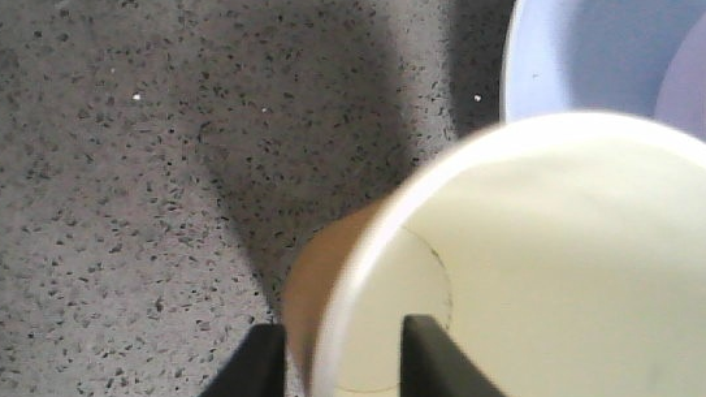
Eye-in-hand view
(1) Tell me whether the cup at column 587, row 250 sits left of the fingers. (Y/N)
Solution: N.
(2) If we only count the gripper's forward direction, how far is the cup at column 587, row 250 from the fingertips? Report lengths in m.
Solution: Approximately 0.025m.
